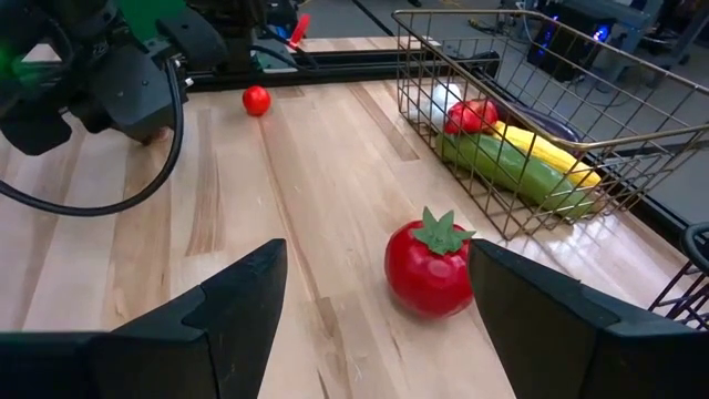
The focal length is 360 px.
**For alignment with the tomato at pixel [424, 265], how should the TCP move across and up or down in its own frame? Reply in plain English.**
The sideways and vertical offset from the gripper's axis to the tomato at pixel [424, 265] is 36mm right and 66mm down.

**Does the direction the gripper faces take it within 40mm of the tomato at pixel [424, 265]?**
no

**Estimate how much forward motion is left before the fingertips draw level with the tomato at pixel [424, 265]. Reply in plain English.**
The gripper's remaining advance to be level with the tomato at pixel [424, 265] is 104mm.

